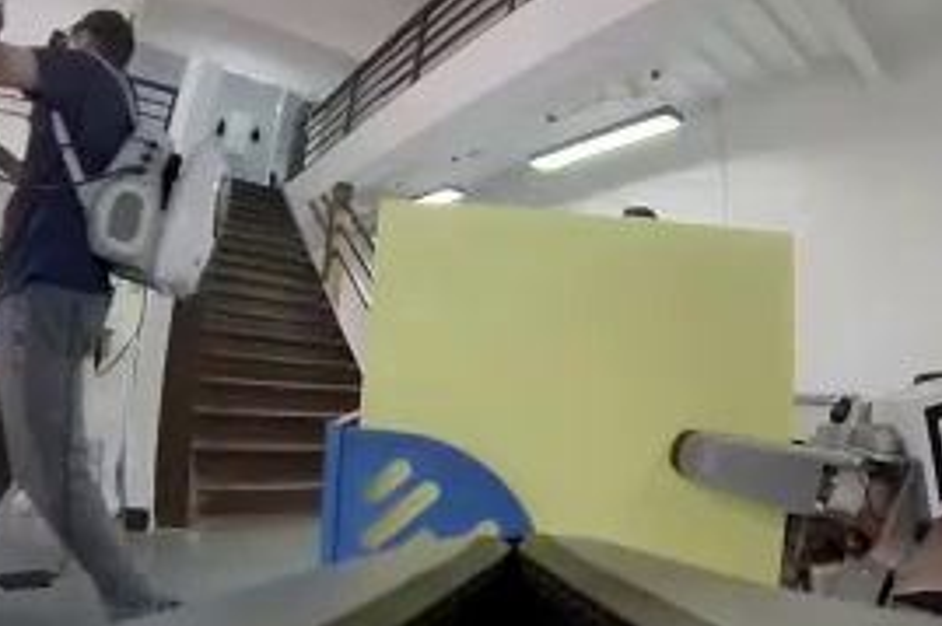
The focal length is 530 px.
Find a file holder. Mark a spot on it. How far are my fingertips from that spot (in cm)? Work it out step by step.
Where the fingertips would meet: at (549, 512), depth ≈ 11.0 cm
File holder: at (411, 498), depth ≈ 24.9 cm
Ahead = object depth - fingertip depth = 24.9 - 11.0 = 13.9 cm
Right of the fingertips ≈ -5.9 cm
Down from the fingertips ≈ 6.1 cm
Total distance = √(ahead² + right² + down²) = √(13.9² + (-5.9)² + 6.1²) = 16.3 cm
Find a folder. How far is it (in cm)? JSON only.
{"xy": [583, 389], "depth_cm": 26.4}
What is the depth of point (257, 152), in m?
7.40
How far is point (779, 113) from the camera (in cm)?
289.9
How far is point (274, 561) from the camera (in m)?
1.77
